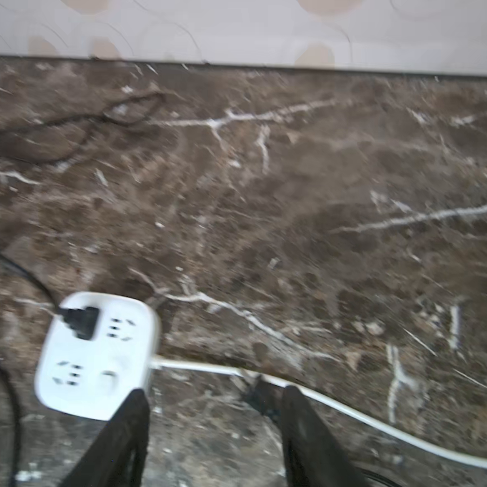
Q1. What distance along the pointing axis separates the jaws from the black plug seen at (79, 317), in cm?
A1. 14.0 cm.

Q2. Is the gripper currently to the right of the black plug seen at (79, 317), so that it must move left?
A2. Yes.

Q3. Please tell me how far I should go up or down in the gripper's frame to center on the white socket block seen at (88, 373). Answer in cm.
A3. Down by 11.8 cm.

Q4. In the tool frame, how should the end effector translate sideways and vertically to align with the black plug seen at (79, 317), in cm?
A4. Left by 12.5 cm, then down by 8.4 cm.

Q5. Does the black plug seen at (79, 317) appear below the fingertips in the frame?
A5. No.

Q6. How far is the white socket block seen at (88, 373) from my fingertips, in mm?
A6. 197 mm.

